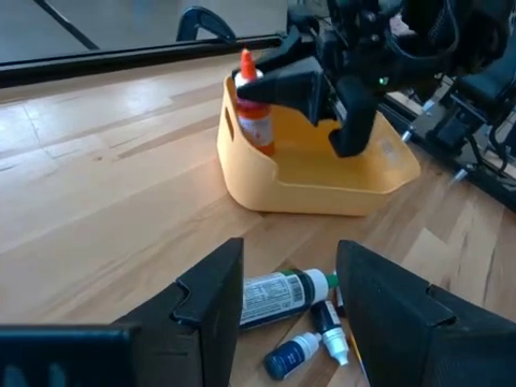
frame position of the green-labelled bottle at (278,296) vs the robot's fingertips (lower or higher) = lower
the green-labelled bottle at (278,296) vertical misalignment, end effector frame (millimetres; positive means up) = -101
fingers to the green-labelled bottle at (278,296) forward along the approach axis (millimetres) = 119
